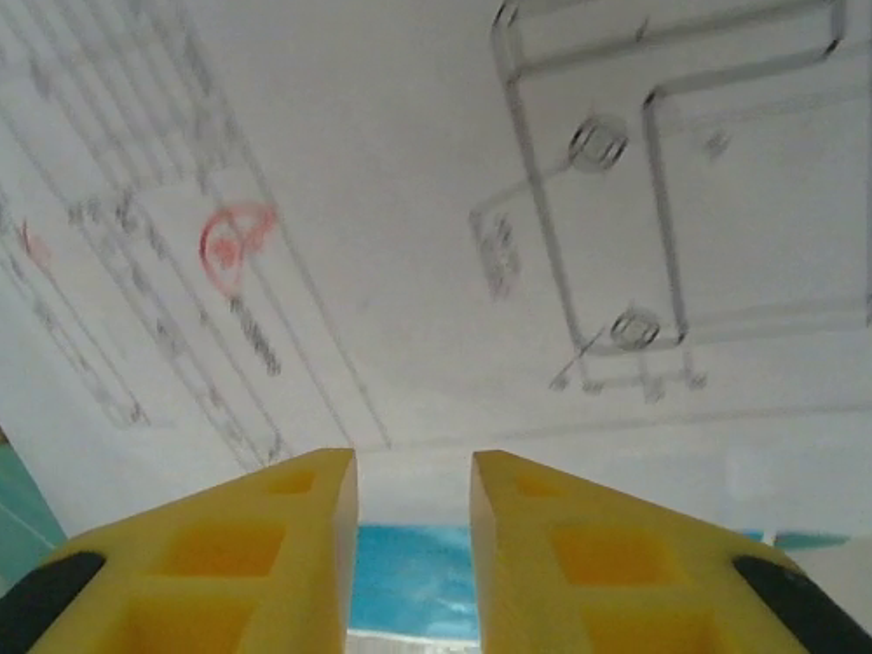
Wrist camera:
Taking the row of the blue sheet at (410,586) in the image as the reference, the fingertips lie above it.
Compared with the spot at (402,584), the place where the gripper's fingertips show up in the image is higher.
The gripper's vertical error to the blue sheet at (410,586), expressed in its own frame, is 12.6 centimetres down.
